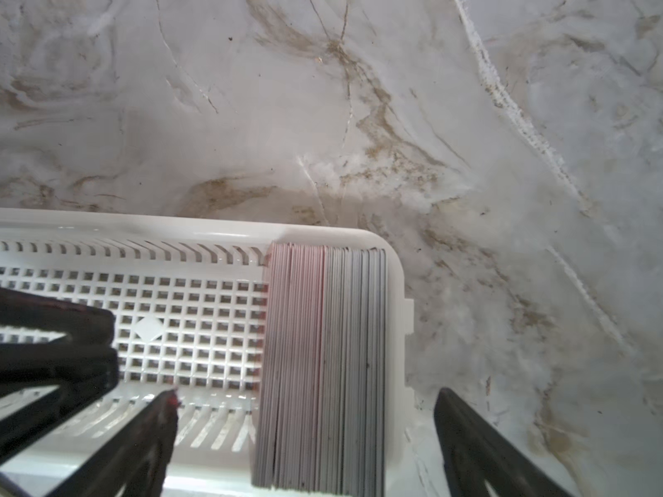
Q: Moving forward 0.05 metres along where it's aimed, does the hand stay short of the white perforated basket seen at (x=172, y=271)?
A: yes
Q: How far left or right should I steer the arm to line up with the white perforated basket seen at (x=172, y=271), in m? Round it. Tell me briefly.
A: Roughly 0.08 metres left.
